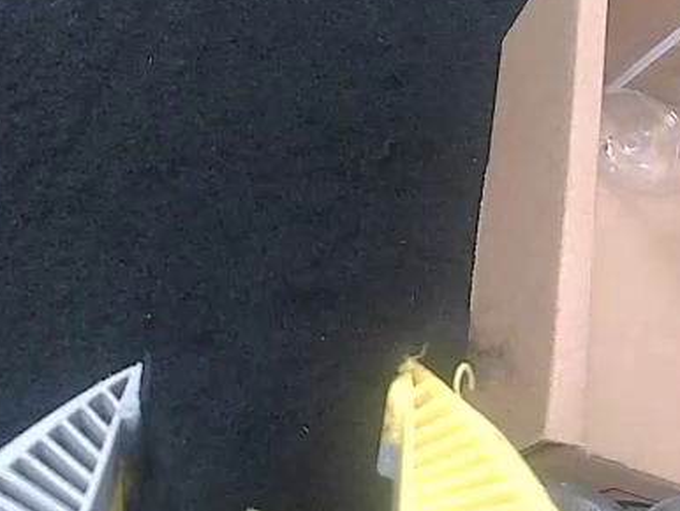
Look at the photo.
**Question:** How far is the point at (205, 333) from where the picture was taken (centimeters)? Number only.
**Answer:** 20.9

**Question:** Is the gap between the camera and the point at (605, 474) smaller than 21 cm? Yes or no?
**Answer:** Yes

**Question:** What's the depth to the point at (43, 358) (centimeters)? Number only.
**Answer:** 19.4

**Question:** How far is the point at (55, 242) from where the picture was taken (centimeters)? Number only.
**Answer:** 21.0

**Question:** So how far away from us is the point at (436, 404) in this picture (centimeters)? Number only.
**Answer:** 11.0

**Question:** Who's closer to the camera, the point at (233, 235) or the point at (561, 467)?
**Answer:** point at (561, 467)

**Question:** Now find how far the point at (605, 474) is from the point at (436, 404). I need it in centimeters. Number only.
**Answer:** 7.4

